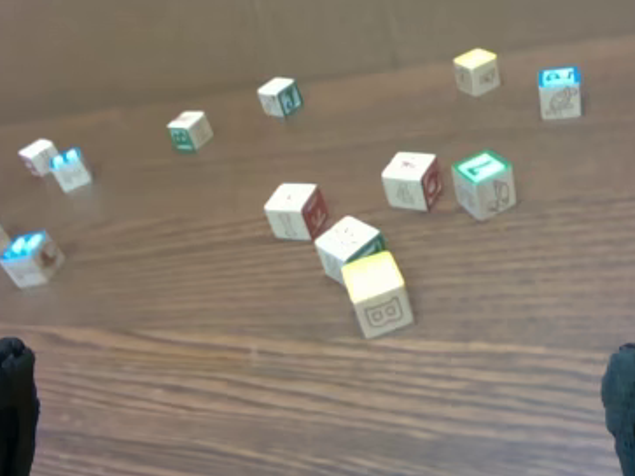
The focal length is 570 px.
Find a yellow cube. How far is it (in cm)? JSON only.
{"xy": [371, 275], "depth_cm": 31.3}
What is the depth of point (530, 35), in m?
0.570
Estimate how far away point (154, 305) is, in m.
0.390
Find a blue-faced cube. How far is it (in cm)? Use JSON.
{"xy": [558, 79], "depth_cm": 43.9}
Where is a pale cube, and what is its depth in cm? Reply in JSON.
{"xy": [294, 207], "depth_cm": 39.2}
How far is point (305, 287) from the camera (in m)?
0.365
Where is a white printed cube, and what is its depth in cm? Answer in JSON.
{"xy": [485, 196], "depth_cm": 36.5}
